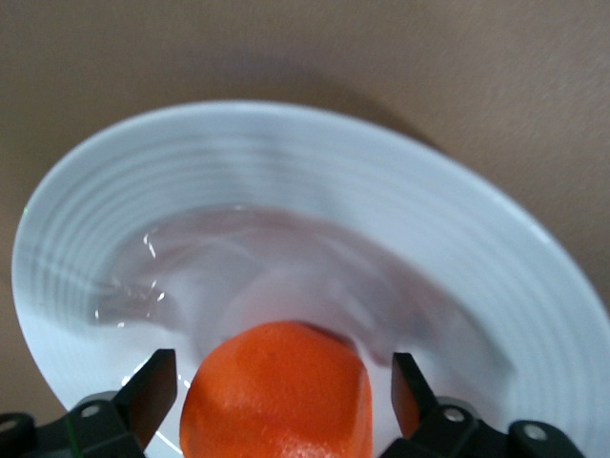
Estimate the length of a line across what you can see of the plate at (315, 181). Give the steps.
True size ≈ 18.8 cm
Edge pixels: (12, 280), (586, 280)
Apparent size = 586 - 12 = 574 px
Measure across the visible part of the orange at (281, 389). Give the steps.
True size ≈ 6.6 cm
Edge pixels: (190, 389), (371, 389)
Apparent size = 371 - 190 = 181 px
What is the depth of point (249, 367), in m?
0.127
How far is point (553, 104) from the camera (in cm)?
10.0
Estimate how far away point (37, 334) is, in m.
0.152
